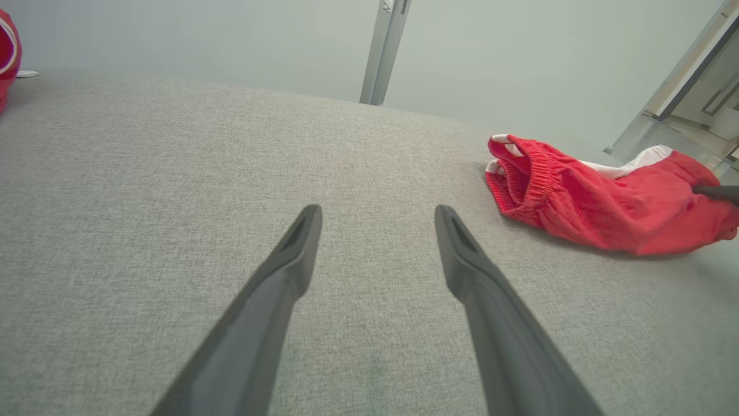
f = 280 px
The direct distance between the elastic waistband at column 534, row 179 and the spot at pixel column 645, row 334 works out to 0.15 m.
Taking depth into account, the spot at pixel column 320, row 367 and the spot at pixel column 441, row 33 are 0.74 m apart.
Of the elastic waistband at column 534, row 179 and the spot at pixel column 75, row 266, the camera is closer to the spot at pixel column 75, row 266.
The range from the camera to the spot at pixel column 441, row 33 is 0.67 m.
